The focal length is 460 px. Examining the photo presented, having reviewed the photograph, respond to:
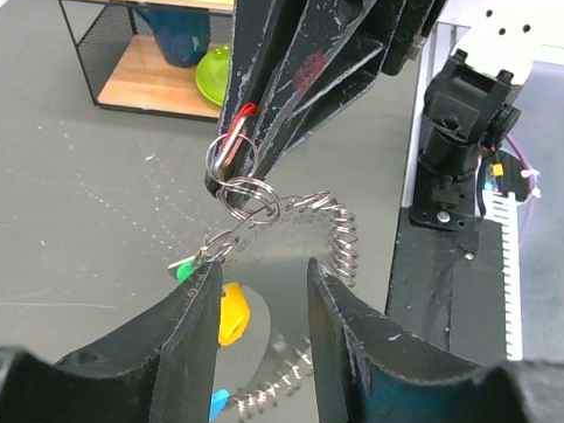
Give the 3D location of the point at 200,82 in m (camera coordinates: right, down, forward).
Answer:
(-0.110, -0.172, 0.604)

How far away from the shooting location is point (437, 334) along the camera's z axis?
44.6 centimetres

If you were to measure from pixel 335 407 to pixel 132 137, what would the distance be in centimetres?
55.8

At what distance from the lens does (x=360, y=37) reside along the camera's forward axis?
0.540 feet

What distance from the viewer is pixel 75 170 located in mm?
551

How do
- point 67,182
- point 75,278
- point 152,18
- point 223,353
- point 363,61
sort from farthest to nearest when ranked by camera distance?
1. point 152,18
2. point 67,182
3. point 75,278
4. point 223,353
5. point 363,61

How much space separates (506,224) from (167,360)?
52.7 centimetres

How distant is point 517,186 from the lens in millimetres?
558

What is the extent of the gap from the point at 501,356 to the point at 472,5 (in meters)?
0.554

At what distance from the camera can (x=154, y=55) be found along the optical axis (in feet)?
2.187

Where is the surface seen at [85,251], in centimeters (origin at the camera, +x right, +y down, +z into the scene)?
(-21.4, 4.4, 48.5)

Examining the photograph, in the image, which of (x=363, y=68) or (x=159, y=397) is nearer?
(x=159, y=397)

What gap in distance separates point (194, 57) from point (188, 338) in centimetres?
61.0

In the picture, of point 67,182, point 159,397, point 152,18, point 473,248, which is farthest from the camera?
point 152,18

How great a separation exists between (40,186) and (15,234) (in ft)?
0.227

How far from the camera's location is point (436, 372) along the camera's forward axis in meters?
0.065

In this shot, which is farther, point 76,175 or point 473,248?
point 76,175

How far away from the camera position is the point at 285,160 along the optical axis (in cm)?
57.2

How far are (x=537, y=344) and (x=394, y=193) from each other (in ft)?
0.698

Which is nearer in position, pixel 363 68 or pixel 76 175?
pixel 363 68

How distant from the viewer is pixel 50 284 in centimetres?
46.1

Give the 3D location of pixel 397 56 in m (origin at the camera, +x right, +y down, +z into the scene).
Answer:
(0.043, -0.058, 0.174)

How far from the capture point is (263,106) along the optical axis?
14.6cm
